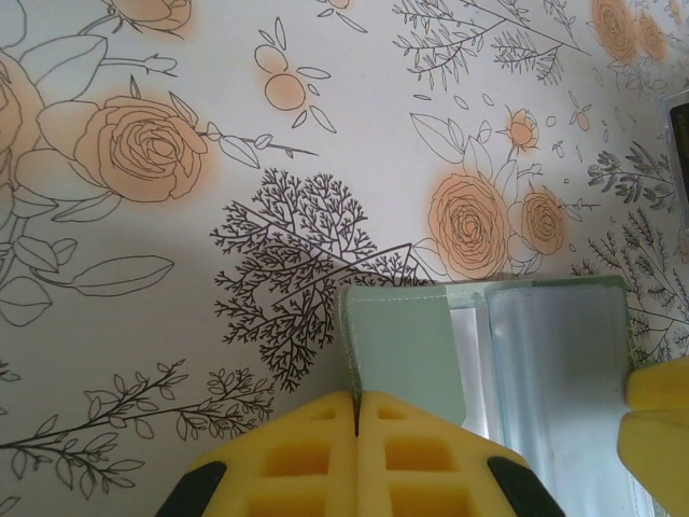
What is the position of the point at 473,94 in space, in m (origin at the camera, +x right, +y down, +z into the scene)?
(0.048, -0.064, 0.161)

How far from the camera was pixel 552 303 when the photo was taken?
0.532ft

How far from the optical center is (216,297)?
0.338 feet

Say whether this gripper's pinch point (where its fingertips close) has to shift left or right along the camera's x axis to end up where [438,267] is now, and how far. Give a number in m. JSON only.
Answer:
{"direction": "right", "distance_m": 0.028}

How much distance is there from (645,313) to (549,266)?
73 mm

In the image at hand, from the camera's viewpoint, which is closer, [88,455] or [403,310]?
[88,455]

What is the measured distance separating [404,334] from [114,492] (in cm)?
8.1

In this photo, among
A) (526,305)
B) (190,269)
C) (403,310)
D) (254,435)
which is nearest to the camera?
(254,435)

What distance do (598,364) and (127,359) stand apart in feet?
0.566

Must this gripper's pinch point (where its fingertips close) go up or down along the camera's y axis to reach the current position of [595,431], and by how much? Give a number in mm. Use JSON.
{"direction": "down", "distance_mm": 34}

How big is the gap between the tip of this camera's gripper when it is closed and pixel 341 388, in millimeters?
23

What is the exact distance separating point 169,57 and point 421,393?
0.381 ft

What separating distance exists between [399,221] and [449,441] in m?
0.076

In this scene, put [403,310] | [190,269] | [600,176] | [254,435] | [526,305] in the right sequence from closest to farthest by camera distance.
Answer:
1. [254,435]
2. [190,269]
3. [403,310]
4. [526,305]
5. [600,176]

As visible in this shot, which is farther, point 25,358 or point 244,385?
point 244,385

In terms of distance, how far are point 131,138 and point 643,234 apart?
9.05 inches

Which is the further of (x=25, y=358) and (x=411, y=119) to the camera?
(x=411, y=119)

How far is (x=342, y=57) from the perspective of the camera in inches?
5.24

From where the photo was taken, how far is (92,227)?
0.302 ft

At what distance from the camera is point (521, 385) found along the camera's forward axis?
0.149 metres

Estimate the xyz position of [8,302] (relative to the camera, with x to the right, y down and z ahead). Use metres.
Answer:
(-0.068, 0.009, 0.083)

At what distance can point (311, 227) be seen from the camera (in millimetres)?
119

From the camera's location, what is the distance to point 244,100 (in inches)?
4.50

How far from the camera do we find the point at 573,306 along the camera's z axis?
0.169 m

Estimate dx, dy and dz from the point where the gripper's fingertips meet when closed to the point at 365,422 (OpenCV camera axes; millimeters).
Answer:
(1, -4, -16)

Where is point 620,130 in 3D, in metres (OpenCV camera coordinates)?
(0.141, -0.066, 0.214)

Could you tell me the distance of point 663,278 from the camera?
0.699 ft
